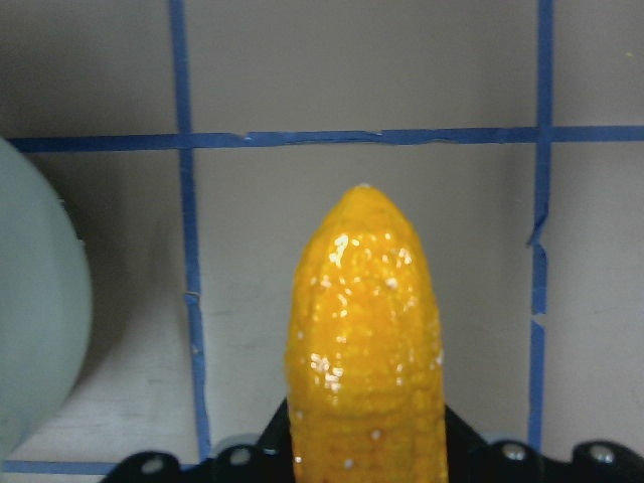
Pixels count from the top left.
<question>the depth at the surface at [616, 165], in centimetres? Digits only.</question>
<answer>30.3</answer>
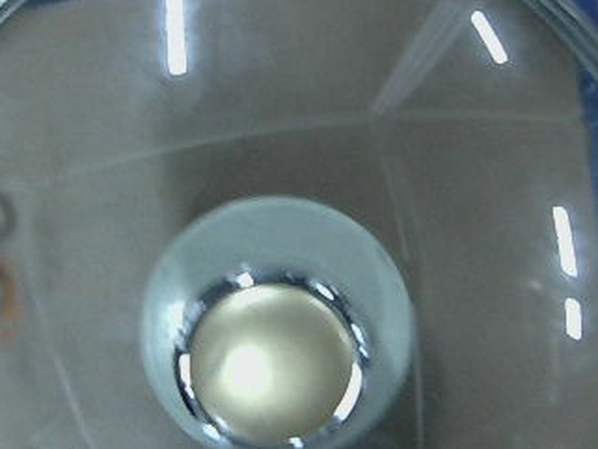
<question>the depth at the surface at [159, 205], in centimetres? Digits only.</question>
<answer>25.2</answer>
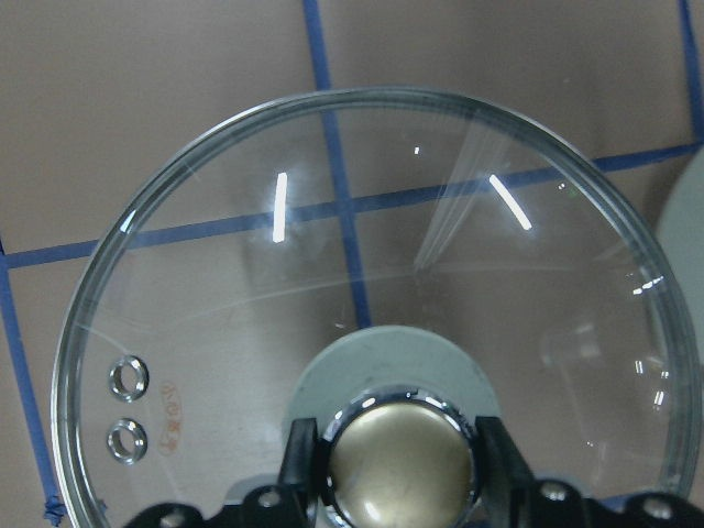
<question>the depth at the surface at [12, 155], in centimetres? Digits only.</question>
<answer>34.8</answer>
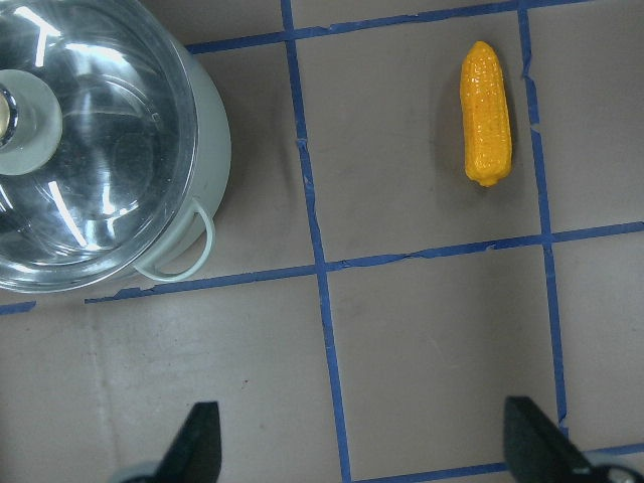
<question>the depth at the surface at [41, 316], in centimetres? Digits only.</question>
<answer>49.2</answer>
